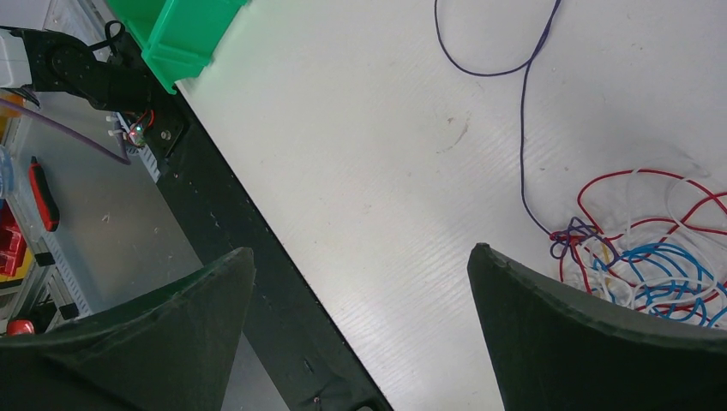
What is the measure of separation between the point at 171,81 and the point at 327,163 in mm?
236

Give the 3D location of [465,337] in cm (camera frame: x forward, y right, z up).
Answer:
(33.5, 9.2, -11.7)

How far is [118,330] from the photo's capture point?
6.9 centimetres

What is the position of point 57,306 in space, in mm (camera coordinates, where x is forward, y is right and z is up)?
(748, -625, -199)

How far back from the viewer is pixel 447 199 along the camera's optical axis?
1.086 feet

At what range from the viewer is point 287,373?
1.471 ft

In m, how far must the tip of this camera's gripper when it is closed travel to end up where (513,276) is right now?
0.06

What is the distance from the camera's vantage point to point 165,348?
83 mm

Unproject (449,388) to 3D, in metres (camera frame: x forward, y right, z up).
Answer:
(0.348, 0.081, -0.170)

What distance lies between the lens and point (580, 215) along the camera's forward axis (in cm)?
28.1

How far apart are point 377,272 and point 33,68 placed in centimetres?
44.5

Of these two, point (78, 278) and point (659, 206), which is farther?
point (78, 278)

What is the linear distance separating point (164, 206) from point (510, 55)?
0.49 m

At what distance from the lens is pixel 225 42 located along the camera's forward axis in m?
0.44

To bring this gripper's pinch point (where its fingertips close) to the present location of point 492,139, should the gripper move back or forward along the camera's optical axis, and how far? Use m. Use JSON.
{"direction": "forward", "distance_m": 0.158}

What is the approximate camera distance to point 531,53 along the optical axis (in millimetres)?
287

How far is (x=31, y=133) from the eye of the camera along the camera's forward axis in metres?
0.73

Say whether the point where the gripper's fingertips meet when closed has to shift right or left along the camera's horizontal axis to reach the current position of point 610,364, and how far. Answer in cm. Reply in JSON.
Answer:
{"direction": "right", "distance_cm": 4.5}

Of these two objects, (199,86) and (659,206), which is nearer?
(659,206)

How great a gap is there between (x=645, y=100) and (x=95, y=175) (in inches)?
29.56

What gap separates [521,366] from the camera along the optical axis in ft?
0.33

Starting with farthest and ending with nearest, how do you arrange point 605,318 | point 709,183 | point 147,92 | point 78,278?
point 78,278, point 147,92, point 709,183, point 605,318

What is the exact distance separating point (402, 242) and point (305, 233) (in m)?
0.12

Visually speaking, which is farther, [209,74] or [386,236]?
[209,74]

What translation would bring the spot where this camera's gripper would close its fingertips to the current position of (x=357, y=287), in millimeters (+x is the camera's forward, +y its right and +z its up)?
(237, -6, -64)

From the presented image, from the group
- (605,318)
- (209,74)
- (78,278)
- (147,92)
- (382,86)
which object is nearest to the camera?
(605,318)

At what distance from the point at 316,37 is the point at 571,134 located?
260mm
